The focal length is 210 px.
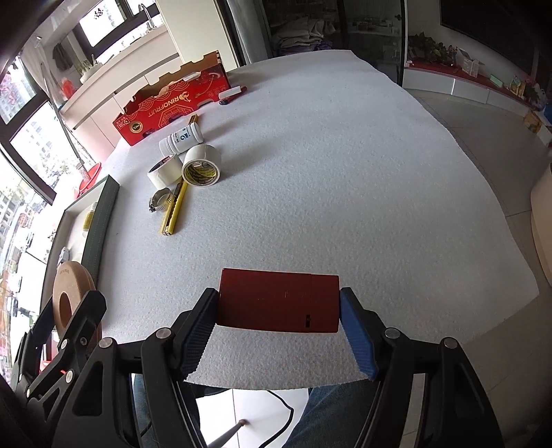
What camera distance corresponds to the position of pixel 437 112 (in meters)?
1.045

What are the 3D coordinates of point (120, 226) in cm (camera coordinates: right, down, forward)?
(-24.9, -1.5, 26.7)

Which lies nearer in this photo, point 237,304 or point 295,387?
point 237,304

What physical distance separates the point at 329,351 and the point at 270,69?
2.005ft

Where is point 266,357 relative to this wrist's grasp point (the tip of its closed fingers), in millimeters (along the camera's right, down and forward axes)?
(-11, 60, 21)

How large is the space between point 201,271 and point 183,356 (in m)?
0.144

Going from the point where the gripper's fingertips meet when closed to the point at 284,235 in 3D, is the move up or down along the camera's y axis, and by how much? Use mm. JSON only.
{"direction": "up", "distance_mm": 36}

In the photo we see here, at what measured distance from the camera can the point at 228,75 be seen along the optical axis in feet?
1.585

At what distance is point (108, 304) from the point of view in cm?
20.4

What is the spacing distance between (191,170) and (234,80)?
0.379 metres

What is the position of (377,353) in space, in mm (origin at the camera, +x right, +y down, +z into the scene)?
(37, 44, 64)

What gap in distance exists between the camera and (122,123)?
344 mm

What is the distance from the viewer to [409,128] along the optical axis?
0.243m

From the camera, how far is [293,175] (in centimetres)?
23.5

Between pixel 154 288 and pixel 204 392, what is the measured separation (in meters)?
0.282

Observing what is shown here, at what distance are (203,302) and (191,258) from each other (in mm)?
128

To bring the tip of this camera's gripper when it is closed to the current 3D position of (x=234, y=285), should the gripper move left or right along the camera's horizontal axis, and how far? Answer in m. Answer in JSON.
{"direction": "left", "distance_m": 0.025}

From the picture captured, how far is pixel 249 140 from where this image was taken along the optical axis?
28.6 cm

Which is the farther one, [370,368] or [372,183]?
[372,183]

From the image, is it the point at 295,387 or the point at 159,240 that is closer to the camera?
the point at 295,387

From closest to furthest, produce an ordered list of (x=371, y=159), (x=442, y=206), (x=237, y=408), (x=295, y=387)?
(x=295, y=387) → (x=442, y=206) → (x=371, y=159) → (x=237, y=408)

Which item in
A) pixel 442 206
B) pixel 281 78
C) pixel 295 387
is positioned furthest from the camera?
pixel 281 78

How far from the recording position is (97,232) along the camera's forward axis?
0.249 metres

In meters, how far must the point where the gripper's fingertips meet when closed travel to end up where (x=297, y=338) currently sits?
0.053

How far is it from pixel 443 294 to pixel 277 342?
150 mm

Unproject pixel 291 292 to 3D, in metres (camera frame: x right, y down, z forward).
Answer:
(0.007, 0.030, 0.110)

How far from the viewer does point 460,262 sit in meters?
0.148
